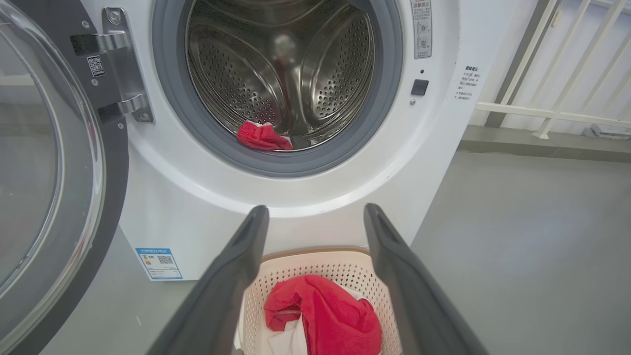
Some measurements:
Compare the depth of the spot at pixel (357, 294) and the spot at pixel (533, 251). Which is farther?
spot at pixel (533, 251)
Compare the depth of the spot at pixel (158, 57) and the spot at pixel (220, 106). Which is farther?
spot at pixel (220, 106)
Compare the depth of the spot at pixel (543, 80) and the spot at pixel (362, 56). Which is farther?
spot at pixel (543, 80)
camera to the spot at pixel (442, 95) distance pls
(Unit: mm)
352
How far do you reckon the spot at pixel (543, 80) is from the spot at pixel (220, 106)? (Unit: mm)
1593
